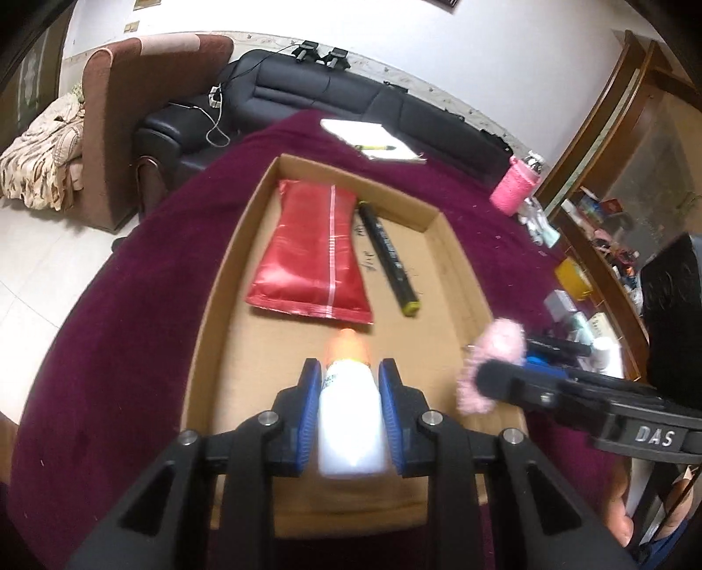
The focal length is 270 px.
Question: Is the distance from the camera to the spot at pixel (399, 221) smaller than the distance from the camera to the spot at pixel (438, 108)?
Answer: yes

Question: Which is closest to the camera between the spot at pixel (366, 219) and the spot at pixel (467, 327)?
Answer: Should be the spot at pixel (467, 327).

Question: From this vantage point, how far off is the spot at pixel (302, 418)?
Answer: 80mm from the camera.

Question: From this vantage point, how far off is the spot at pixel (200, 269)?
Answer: That's 172mm.

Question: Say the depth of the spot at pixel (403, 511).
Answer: I'd say 113mm.

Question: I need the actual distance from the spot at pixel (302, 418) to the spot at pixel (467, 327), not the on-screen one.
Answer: It's about 193mm.

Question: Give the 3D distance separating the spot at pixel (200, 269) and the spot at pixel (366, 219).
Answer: Close to 169mm.

